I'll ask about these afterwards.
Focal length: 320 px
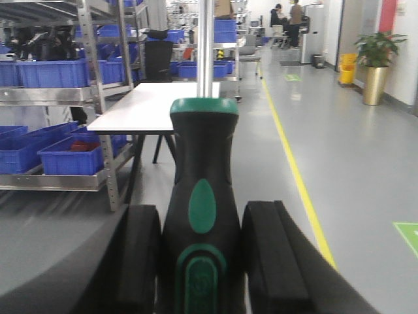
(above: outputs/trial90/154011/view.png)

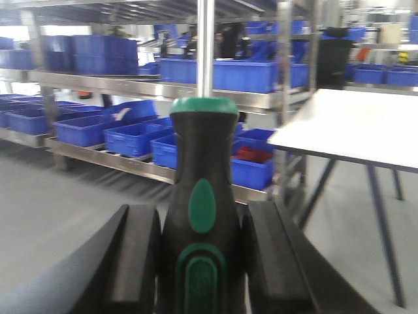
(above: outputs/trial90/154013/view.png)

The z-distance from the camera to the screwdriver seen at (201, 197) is 0.1 m.
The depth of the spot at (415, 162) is 1.2 m.
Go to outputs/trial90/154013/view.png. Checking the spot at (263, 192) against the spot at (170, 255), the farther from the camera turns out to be the spot at (263, 192).
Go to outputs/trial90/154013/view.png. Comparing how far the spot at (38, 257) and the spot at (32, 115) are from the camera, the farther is the spot at (32, 115).
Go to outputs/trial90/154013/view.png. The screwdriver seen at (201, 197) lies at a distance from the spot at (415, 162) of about 1.3 m.
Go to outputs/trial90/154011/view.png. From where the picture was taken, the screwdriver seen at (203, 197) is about 0.1 m away.
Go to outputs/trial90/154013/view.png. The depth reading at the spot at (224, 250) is 0.1 m.
